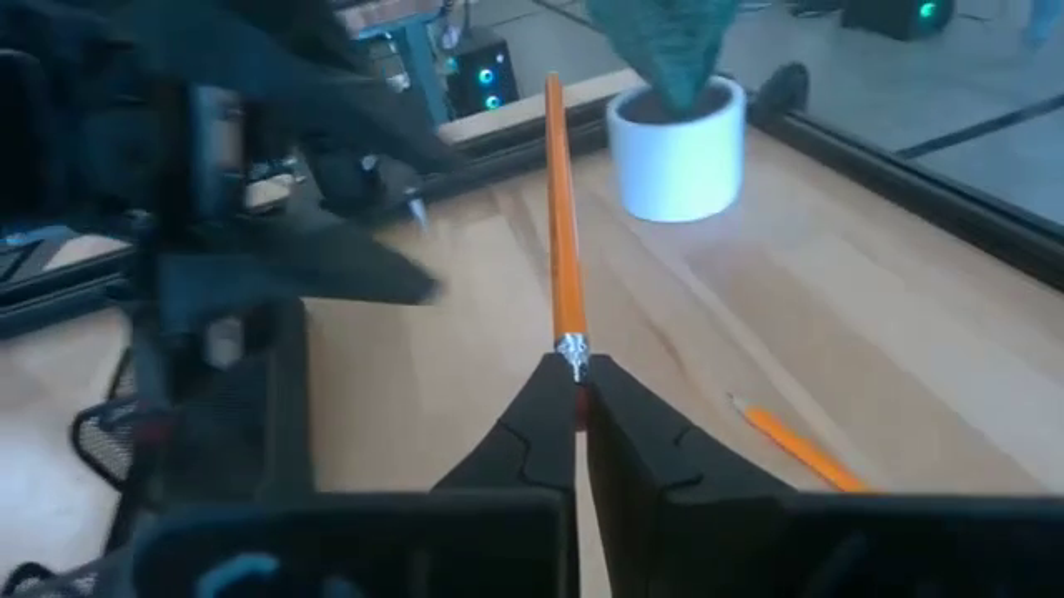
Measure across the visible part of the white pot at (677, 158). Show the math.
Physical size ~ 9.0 cm
Edges: (613, 161), (742, 143)
Size in the image = sqrt((742 - 613)**2 + (161 - 143)**2) = 130 px
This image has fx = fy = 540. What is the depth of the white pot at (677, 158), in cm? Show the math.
Distance from the camera = focal length * physical size / size in the image = 540 * 9.0 / 130 = 37.4 cm
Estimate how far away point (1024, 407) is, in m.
0.24
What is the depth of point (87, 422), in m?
0.28
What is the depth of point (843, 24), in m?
2.99
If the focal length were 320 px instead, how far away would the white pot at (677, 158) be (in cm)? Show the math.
Distance from the camera = focal length * physical size / size in the image = 320 * 9.0 / 130 = 22.2 cm
